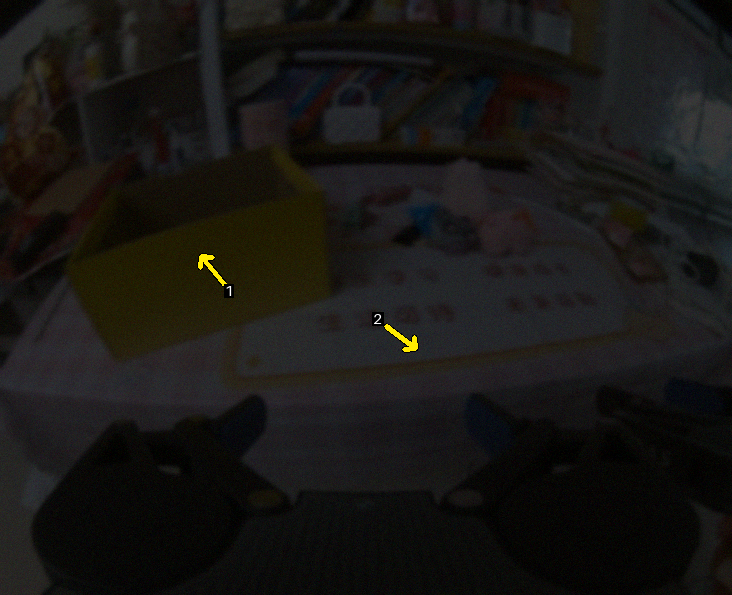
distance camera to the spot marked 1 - 26.4 cm
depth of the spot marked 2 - 31.0 cm
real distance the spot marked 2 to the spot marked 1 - 20.6 cm
